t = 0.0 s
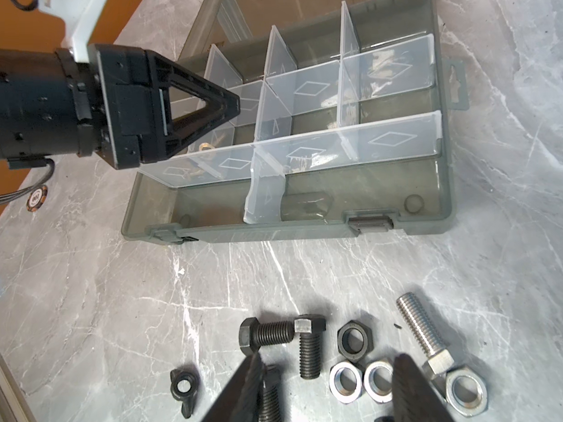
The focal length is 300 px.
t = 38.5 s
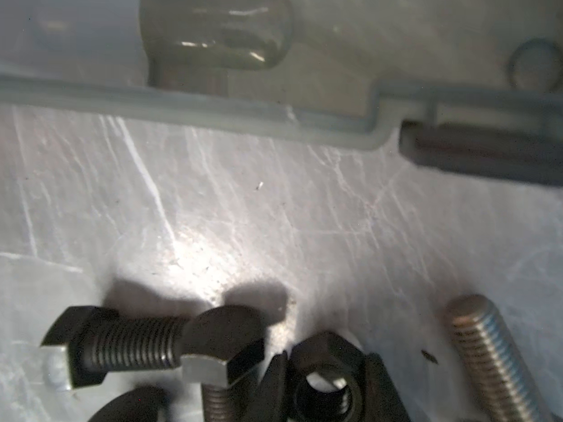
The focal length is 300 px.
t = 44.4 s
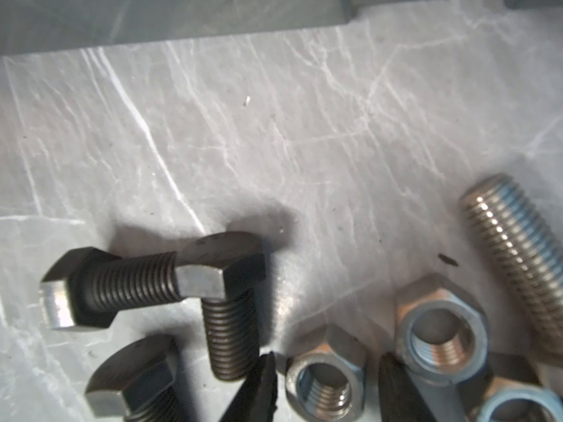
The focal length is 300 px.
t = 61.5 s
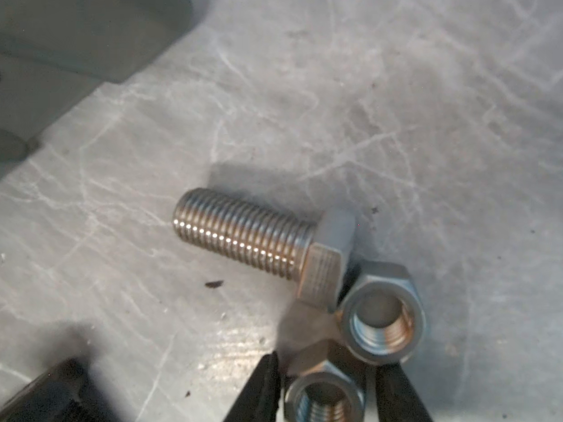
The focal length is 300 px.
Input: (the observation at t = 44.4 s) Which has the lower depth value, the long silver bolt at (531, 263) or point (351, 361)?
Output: the long silver bolt at (531, 263)
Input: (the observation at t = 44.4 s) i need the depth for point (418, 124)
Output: approximately 8.2 centimeters
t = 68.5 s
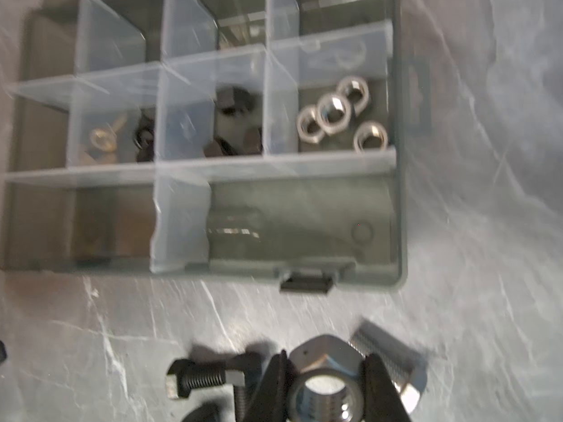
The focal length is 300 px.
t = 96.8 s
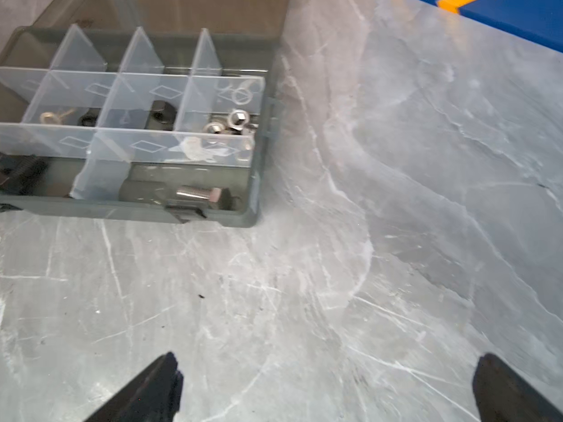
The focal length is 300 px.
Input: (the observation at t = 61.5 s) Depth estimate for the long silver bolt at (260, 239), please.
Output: approximately 8.1 centimeters
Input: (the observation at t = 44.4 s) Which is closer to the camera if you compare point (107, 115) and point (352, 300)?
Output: point (352, 300)
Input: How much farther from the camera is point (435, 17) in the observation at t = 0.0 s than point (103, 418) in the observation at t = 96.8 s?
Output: 13.9 centimeters
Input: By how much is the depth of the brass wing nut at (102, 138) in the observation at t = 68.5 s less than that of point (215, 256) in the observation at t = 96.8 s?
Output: 5.2 centimeters
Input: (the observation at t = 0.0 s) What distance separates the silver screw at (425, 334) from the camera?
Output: approximately 19.0 centimeters
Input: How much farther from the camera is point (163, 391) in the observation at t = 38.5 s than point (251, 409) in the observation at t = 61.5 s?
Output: 5.3 centimeters
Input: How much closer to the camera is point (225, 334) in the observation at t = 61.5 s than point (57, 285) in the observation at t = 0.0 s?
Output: 31.9 centimeters
